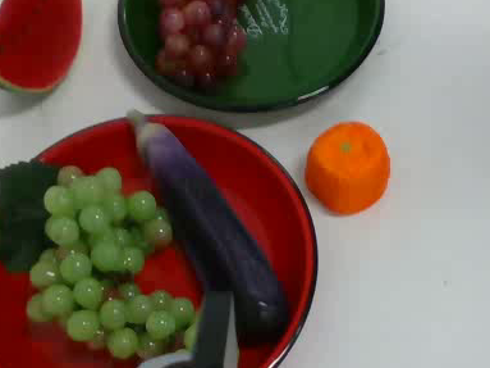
Tell me the width of the orange in the real world. I need it in mm. Answer: Probably around 64 millimeters.
